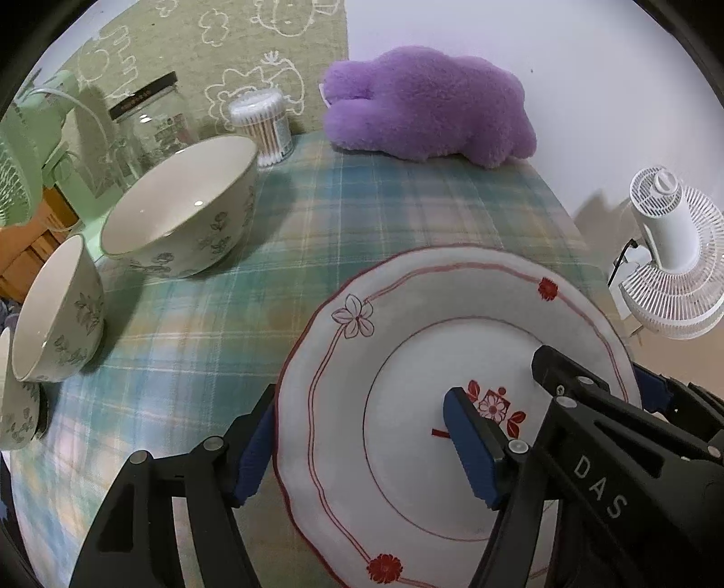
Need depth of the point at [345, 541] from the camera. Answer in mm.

75 millimeters

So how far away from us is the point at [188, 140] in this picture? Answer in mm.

208 millimeters

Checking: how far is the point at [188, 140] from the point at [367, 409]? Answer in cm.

31.1 centimeters

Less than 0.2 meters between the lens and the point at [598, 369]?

yes

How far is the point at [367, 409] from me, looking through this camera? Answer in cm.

11.5 centimeters

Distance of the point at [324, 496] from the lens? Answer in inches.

3.3 inches

